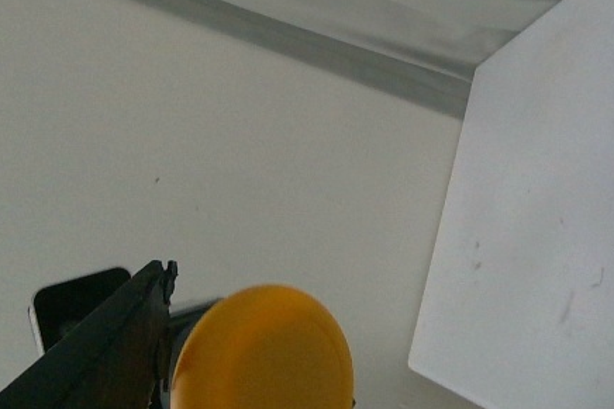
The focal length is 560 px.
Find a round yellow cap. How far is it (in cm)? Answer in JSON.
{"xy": [262, 391], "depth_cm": 9.5}
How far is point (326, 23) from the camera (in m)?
0.870
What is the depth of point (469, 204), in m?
0.783
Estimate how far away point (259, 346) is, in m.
0.096
